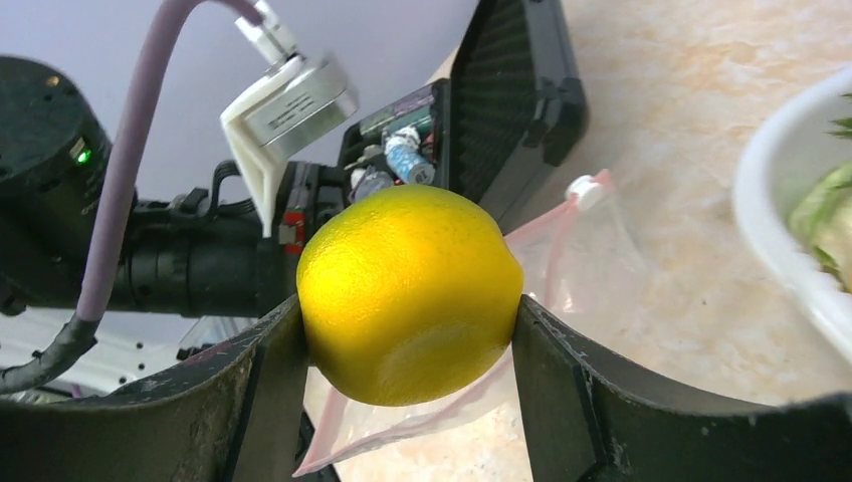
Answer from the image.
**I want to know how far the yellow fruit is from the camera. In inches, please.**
The depth is 4.6 inches.

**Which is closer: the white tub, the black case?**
The white tub.

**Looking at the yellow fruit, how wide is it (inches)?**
Maybe 2.5 inches.

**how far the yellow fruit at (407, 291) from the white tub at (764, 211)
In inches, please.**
~8.4 inches

